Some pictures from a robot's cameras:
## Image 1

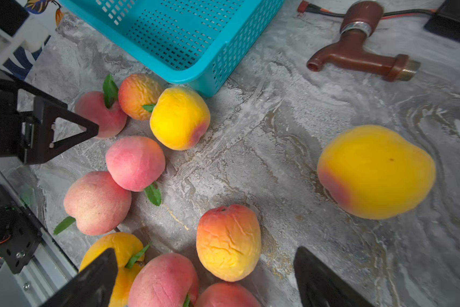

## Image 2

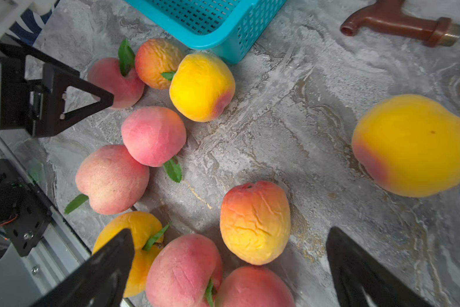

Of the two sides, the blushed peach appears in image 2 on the left.
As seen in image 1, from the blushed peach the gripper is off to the right.
